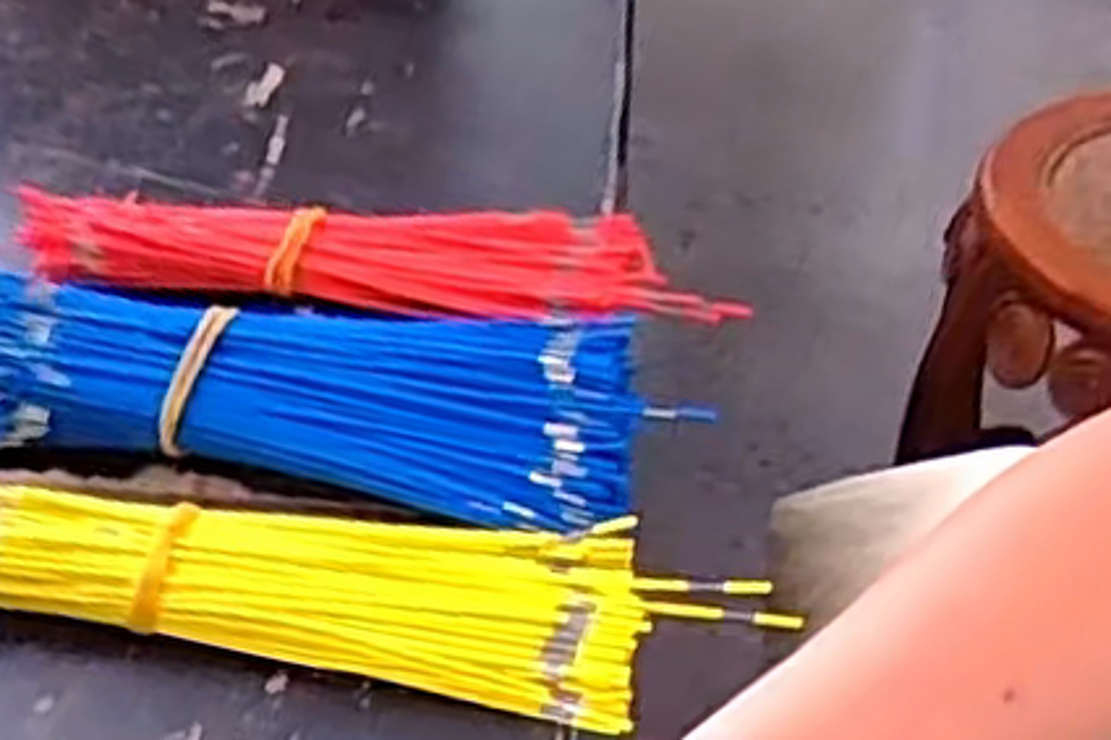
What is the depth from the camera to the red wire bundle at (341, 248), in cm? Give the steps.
Edge pixels: (34, 271), (741, 304)
True size across the view: about 28.5 cm
Size in the image = sqrt((741 - 34)^2 + (304 - 271)^2) = 708 px
Focal length: about 1630 px
Distance = focal length * true size / size in the image = 1630 * 28.5 / 708 = 65.6 cm
